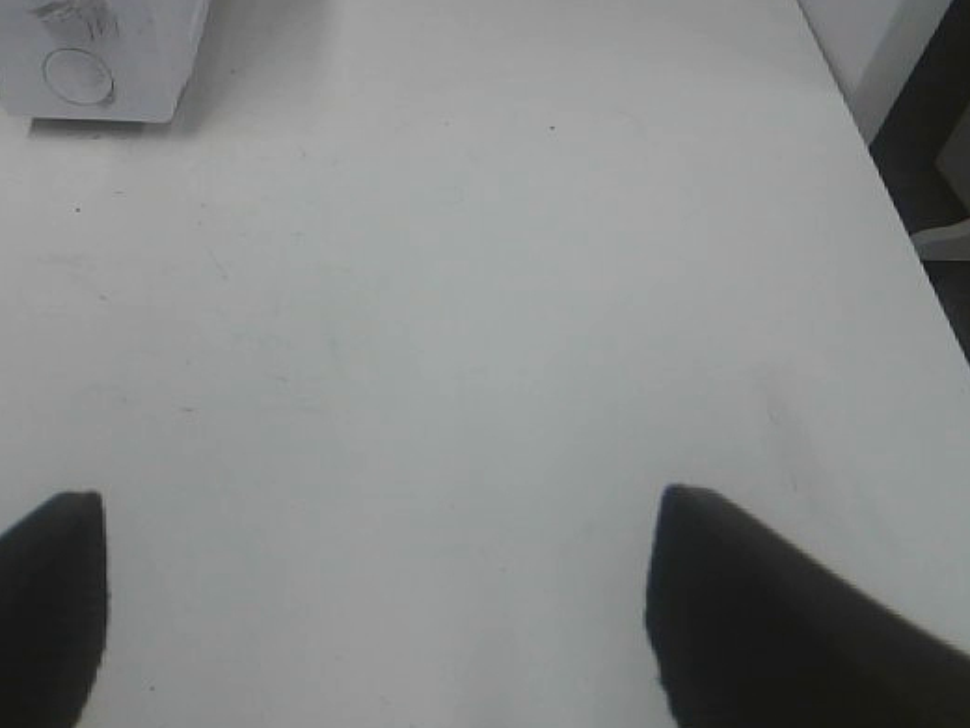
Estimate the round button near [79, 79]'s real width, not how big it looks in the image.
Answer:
About 0.035 metres.
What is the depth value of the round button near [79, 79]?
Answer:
About 0.498 metres.
